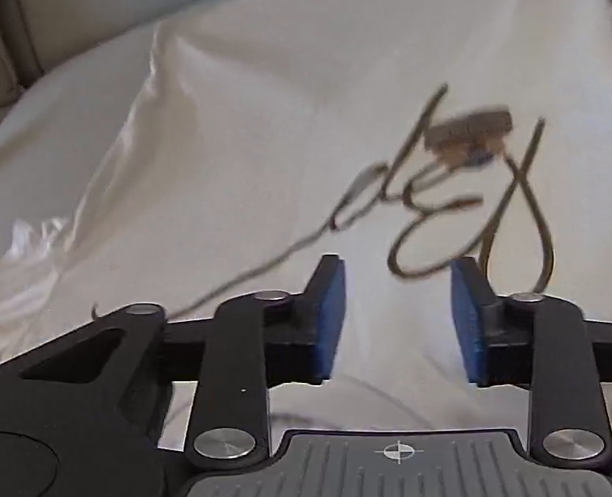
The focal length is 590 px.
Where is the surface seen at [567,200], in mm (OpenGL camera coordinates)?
(111, 19, -236)

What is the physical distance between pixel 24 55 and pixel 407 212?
86.2 centimetres

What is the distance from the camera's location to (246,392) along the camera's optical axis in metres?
0.07

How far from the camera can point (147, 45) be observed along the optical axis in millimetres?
656

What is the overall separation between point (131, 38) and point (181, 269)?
1.579ft

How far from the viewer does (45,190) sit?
52.6 centimetres

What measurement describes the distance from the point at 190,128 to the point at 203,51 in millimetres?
127

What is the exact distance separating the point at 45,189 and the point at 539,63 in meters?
0.44

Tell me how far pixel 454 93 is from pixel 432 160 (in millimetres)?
65

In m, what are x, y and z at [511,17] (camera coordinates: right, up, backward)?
(0.139, 0.157, -0.365)

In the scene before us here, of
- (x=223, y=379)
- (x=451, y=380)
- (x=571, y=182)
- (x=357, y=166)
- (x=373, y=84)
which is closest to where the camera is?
(x=223, y=379)

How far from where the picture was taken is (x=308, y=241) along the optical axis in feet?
0.99

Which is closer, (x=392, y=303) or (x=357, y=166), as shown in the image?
(x=392, y=303)

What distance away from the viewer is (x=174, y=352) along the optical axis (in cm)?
9.3

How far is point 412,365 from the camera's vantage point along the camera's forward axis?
0.712 ft

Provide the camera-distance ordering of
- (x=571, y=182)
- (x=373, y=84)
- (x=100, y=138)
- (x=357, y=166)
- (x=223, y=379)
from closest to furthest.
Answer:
1. (x=223, y=379)
2. (x=571, y=182)
3. (x=357, y=166)
4. (x=373, y=84)
5. (x=100, y=138)

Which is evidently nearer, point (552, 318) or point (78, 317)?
point (552, 318)

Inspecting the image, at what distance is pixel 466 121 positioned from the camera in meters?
0.31

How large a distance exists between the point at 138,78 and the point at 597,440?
2.002 ft

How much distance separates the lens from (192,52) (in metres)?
0.56

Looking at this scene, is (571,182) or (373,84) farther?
(373,84)

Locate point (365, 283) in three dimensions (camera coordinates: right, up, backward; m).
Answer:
(0.026, -0.015, -0.257)

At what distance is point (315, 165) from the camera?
0.35 m
